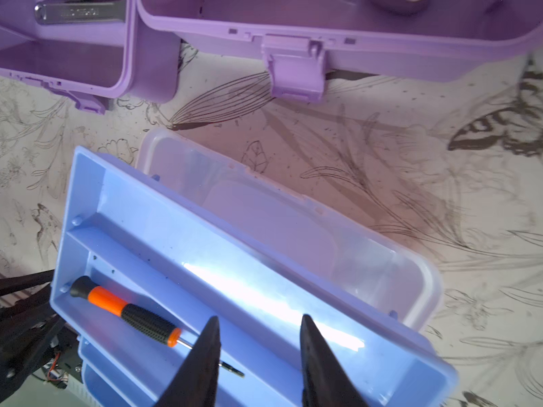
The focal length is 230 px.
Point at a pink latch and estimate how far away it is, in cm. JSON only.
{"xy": [293, 55], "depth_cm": 16.7}
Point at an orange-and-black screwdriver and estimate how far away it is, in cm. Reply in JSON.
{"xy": [141, 318], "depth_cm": 17.1}
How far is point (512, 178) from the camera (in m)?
0.175
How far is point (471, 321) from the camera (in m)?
0.196
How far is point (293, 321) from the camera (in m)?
0.148
